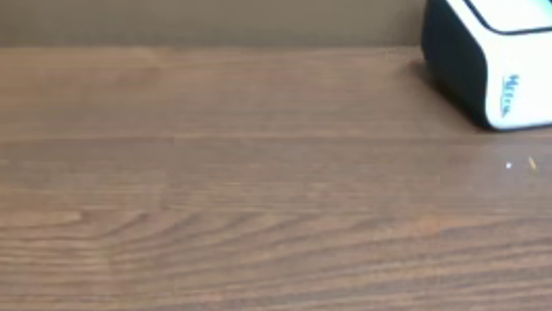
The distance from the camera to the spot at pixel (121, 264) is 35.8 cm.
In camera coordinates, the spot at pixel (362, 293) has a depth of 35.4 cm.
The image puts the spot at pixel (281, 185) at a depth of 43.1 cm.
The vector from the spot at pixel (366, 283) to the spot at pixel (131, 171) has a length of 16.8 cm.
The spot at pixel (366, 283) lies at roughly 36.2 cm from the camera.
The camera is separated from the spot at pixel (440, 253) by 38.6 cm.
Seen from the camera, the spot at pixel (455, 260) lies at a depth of 38.2 cm.
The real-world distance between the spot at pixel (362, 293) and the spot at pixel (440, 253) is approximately 5.8 cm.
